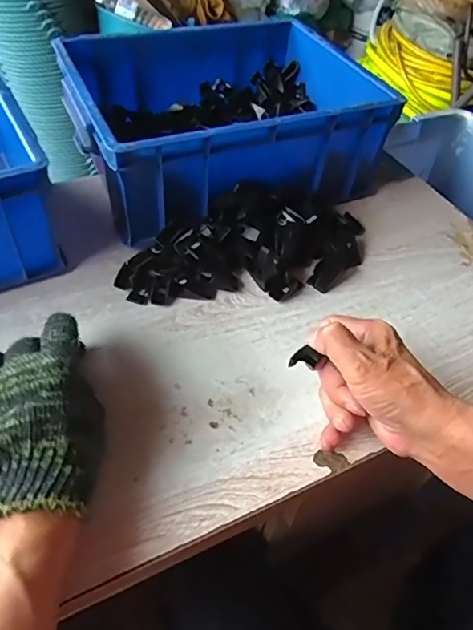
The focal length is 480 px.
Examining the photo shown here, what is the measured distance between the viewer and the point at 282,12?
222.3 centimetres

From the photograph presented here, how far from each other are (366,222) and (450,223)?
10.4cm

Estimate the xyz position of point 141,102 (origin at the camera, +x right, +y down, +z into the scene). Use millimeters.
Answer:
(-128, -286, 650)

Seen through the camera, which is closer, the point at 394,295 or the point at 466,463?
the point at 466,463

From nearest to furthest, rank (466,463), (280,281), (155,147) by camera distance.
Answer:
(466,463) < (155,147) < (280,281)

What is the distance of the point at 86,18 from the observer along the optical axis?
1359 mm

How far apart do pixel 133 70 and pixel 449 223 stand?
444mm

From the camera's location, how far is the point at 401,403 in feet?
1.087

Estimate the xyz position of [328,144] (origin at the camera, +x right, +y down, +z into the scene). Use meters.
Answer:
(0.105, -0.195, 0.554)

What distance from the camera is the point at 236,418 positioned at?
15.94 inches

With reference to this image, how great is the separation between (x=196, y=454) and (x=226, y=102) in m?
0.506

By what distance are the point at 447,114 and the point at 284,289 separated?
638 millimetres

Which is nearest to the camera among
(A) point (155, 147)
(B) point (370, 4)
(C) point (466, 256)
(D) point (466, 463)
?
(D) point (466, 463)

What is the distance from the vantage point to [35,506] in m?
0.294

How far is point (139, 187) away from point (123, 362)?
0.179 metres

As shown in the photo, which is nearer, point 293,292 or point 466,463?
point 466,463

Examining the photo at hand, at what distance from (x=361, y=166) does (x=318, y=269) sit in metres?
0.170

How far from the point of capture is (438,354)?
1.525ft

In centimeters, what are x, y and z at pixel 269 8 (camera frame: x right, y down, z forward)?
(14.9, -137.6, 216.7)

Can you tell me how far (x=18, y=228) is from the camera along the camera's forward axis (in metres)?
0.440

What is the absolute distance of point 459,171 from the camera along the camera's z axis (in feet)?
3.215

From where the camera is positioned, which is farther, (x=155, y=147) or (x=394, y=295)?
(x=394, y=295)

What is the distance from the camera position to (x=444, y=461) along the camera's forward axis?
33.5 centimetres
